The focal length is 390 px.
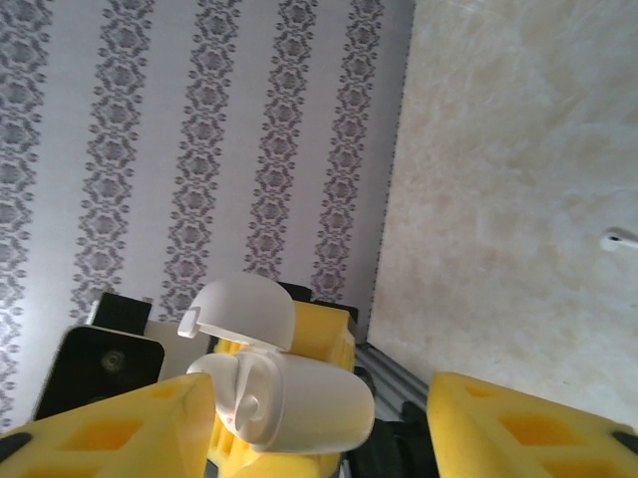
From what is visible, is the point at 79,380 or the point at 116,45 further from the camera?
the point at 116,45

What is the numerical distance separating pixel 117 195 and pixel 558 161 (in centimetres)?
62.4

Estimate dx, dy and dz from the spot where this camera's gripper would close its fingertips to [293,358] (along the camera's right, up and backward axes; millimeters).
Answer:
(-8, 3, -15)

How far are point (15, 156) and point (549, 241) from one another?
0.73 meters

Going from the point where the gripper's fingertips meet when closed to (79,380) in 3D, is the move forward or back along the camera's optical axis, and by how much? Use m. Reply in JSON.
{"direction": "forward", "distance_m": 0.059}

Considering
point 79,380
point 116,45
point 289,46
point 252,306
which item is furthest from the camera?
point 289,46

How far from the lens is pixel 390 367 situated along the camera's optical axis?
0.65 metres

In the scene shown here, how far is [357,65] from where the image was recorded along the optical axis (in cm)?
75.8

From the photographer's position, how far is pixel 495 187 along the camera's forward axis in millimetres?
477

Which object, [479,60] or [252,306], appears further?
[479,60]

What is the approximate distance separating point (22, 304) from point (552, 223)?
2.436 ft

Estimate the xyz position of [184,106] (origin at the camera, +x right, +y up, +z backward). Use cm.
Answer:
(-22.8, 23.3, -66.1)

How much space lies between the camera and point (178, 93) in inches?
25.83

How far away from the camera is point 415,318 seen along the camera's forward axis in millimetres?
606

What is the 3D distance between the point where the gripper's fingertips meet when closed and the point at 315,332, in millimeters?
32

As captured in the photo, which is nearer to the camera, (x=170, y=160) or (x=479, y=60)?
(x=479, y=60)

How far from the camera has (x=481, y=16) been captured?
537 mm

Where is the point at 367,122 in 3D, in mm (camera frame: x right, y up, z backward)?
(95, 238, -775)

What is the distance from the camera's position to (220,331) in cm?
10.5

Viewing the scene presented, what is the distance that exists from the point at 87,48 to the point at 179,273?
0.38m

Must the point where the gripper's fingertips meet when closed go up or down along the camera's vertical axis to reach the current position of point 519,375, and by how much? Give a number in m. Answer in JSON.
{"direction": "down", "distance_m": 0.106}

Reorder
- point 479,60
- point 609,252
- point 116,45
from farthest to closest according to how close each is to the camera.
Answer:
point 116,45
point 479,60
point 609,252

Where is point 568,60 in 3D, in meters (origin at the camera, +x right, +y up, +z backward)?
(0.258, 0.189, -0.401)

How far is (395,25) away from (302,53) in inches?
8.17

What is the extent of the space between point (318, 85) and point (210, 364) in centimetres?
71.4

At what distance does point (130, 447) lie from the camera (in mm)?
61

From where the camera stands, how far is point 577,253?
14.56 inches
